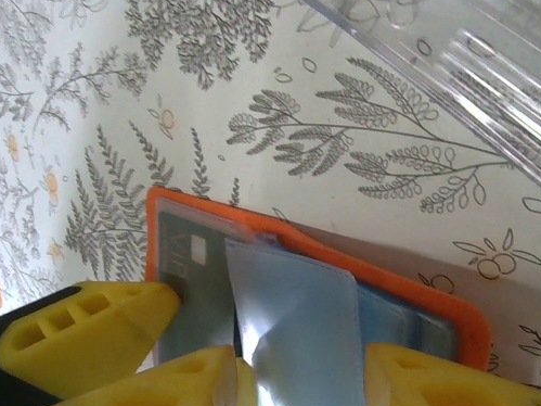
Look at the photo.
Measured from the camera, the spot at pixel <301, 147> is 12.9 centimetres away.
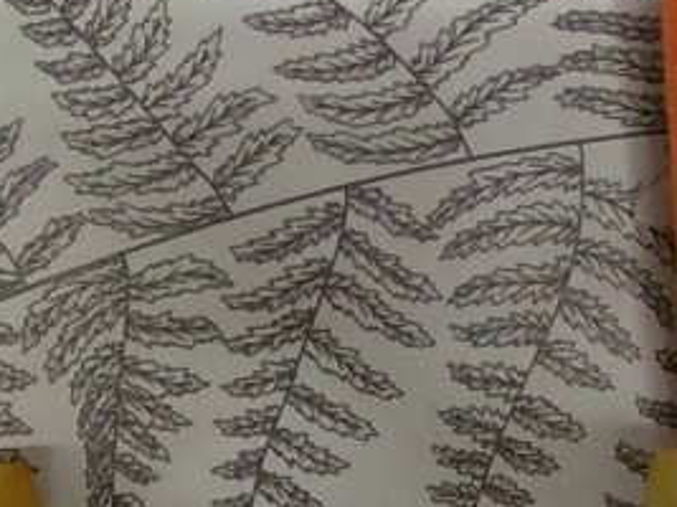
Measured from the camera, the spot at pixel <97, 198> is 9.9 centimetres away.
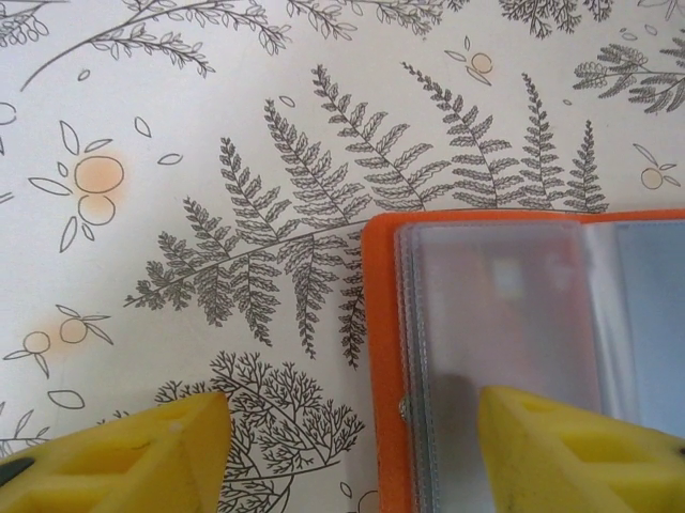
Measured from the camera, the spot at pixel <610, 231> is 12.9 centimetres away.
